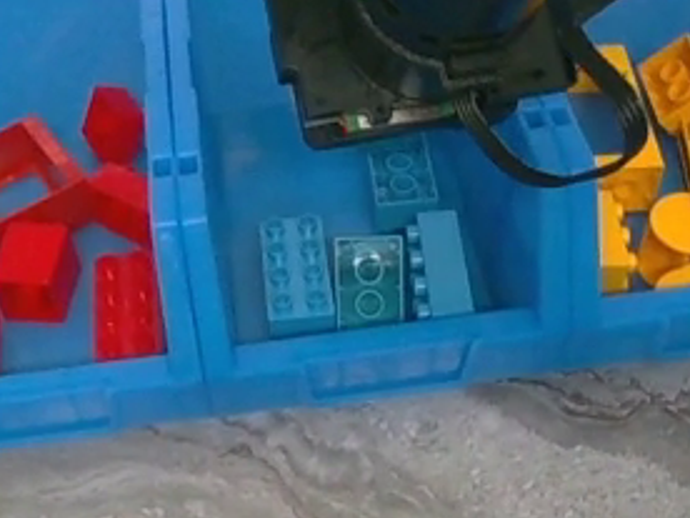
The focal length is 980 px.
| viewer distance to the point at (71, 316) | 482 mm. |
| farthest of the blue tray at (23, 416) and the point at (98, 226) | The point at (98, 226). |
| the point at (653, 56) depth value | 567 mm. |
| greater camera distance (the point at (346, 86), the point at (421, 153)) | The point at (421, 153). |
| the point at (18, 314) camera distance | 475 mm. |
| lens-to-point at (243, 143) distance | 561 mm. |
